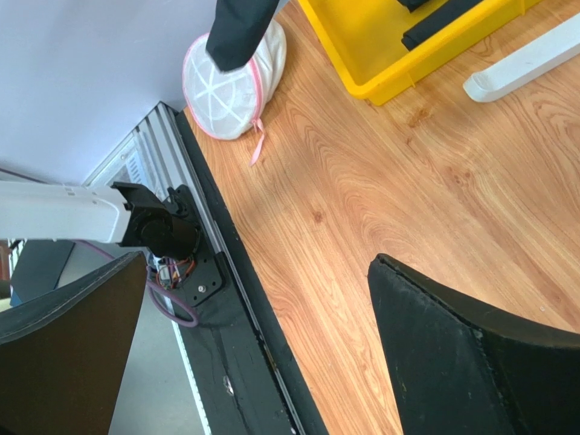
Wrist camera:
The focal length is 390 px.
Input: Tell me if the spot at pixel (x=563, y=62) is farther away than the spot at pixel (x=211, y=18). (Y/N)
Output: N.
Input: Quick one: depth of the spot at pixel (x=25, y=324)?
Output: 7.8 centimetres.
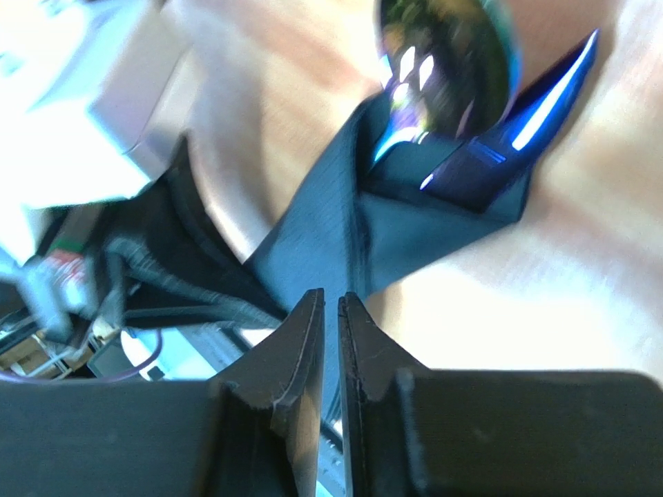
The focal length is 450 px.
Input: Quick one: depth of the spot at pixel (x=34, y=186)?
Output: 11.6 centimetres.
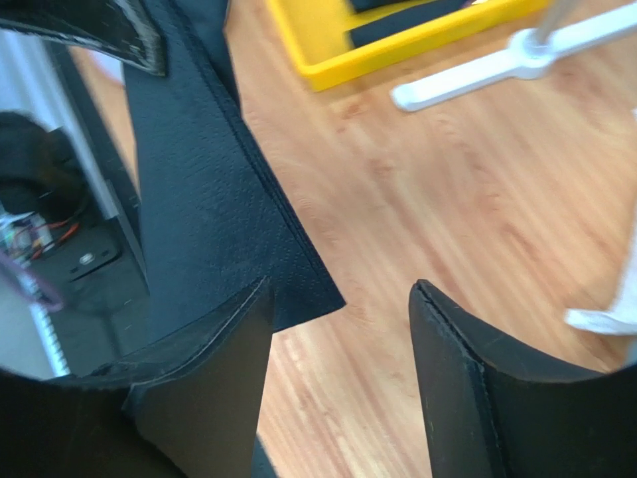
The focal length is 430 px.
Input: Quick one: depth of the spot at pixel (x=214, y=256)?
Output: 17.1 centimetres.
